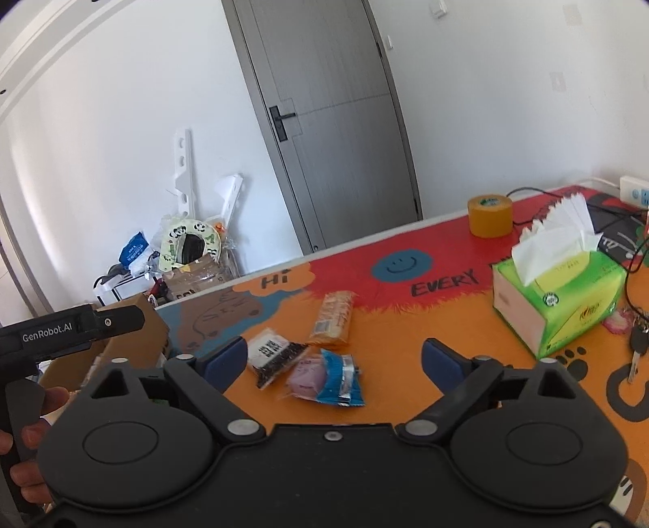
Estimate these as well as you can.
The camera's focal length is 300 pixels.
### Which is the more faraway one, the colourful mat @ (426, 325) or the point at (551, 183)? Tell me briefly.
That would be the point at (551, 183).

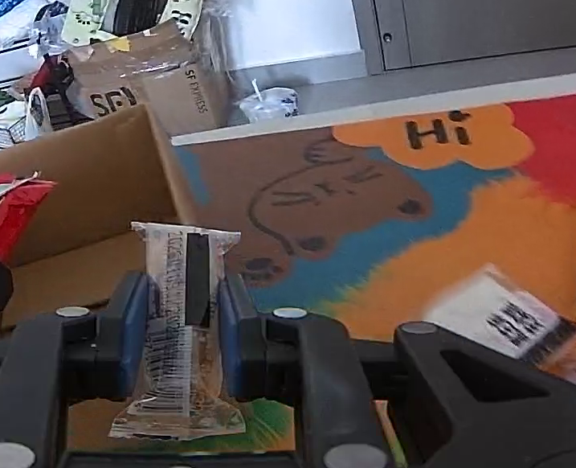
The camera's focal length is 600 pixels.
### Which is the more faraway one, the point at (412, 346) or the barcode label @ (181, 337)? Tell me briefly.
That would be the barcode label @ (181, 337).

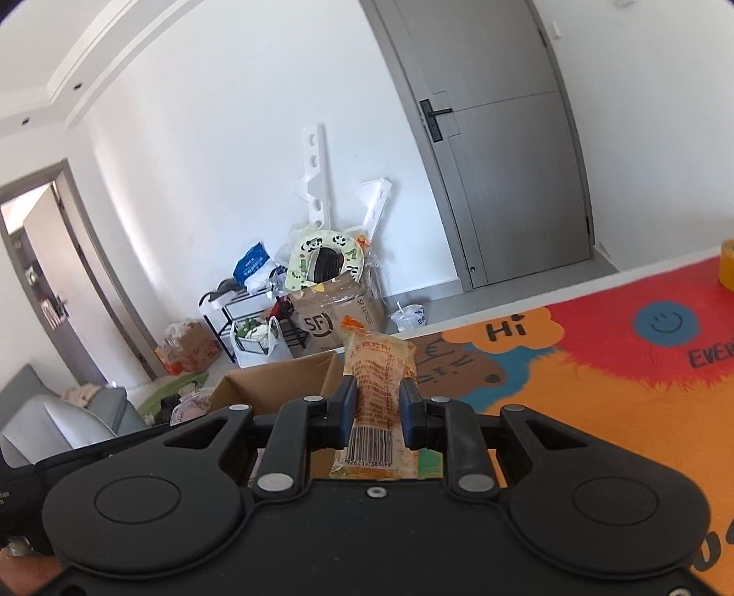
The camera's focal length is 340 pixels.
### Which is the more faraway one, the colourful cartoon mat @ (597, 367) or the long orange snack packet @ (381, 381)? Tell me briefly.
That would be the colourful cartoon mat.

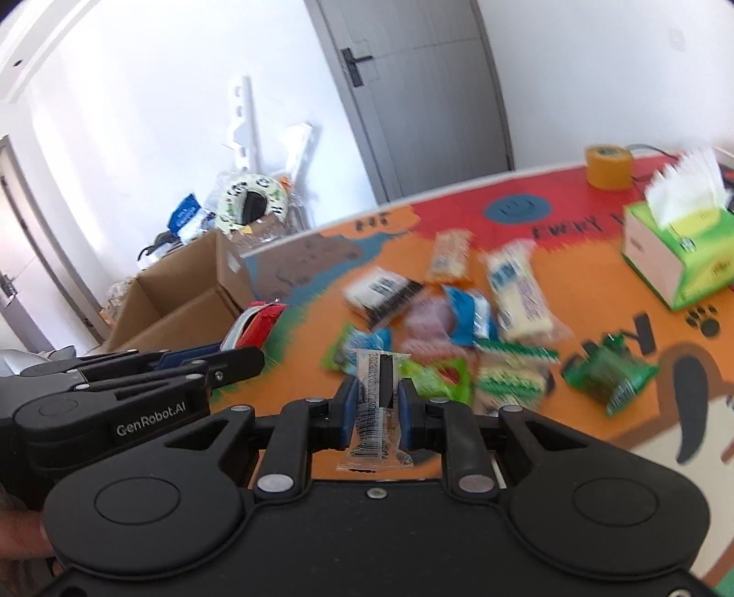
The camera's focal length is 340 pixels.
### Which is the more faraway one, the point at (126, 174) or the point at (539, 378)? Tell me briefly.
That would be the point at (126, 174).

